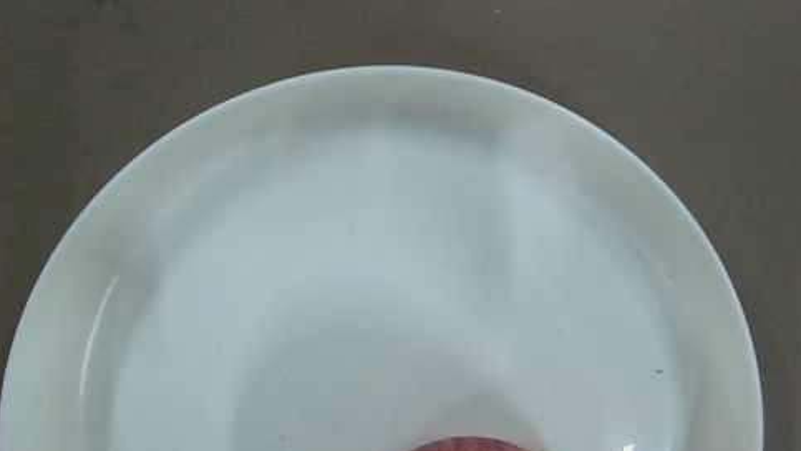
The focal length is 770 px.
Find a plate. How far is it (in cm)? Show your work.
Position in the image: (372, 289)
Edges: (25, 310), (740, 310)
Size in pixels = 740 - 25 = 715 px
Real size ≈ 17.3 cm
Distance from the camera = focal length * real size / size in pixels = 770 * 17.3 / 715 = 18.6 cm
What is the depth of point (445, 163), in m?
0.194
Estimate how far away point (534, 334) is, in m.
0.200
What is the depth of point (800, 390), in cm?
21.1
